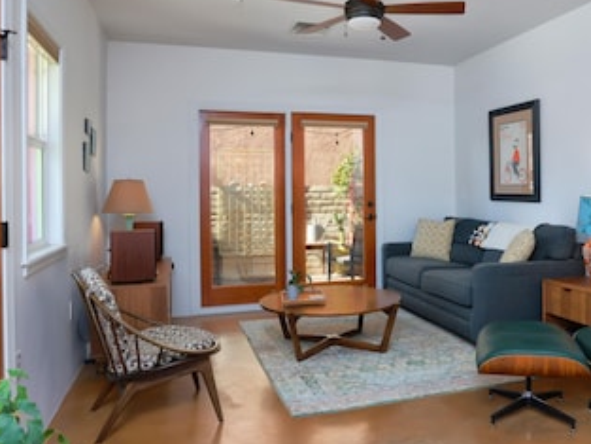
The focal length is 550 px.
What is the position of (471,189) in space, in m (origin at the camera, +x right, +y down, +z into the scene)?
(2.04, -0.37, 6.16)

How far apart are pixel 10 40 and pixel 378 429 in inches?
97.9

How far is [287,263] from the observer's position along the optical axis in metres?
6.16

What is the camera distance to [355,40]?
5500 millimetres

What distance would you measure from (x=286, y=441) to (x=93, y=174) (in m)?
2.99

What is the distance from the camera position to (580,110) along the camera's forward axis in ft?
14.2

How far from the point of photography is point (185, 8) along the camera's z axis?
470cm

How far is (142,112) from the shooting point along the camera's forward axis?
582cm

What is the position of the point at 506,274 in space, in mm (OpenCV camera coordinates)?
(1641, 409, 4080)

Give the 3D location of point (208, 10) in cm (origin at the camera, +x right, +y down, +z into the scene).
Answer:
(-69, -175, 471)

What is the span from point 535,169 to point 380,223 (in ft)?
6.48

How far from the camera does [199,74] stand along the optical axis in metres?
5.93

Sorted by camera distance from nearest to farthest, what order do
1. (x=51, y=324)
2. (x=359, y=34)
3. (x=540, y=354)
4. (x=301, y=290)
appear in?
(x=540, y=354) → (x=51, y=324) → (x=301, y=290) → (x=359, y=34)

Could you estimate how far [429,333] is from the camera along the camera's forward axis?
4.66m

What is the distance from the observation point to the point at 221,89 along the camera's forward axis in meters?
5.97

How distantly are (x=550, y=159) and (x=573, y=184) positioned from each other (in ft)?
1.24

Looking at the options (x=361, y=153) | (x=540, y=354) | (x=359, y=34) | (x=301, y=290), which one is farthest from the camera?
(x=361, y=153)

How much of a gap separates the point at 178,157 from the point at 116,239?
6.55 ft

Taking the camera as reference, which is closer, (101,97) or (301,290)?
(301,290)

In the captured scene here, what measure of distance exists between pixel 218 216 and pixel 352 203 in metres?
1.50

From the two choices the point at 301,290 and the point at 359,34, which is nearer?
the point at 301,290

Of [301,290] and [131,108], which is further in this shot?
[131,108]

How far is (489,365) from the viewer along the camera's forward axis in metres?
2.67
